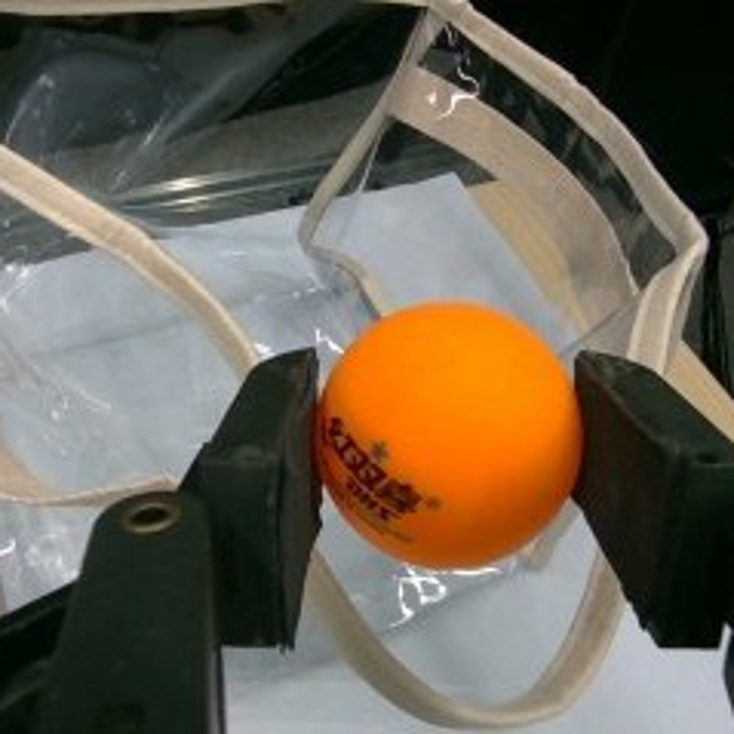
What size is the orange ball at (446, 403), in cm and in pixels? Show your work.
True size: about 3.2 cm
Edges: (446, 305), (446, 566)
Size in the image = 566 - 305 = 261 px
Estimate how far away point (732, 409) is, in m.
0.461
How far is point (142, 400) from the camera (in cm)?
35.1
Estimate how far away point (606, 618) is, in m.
0.159
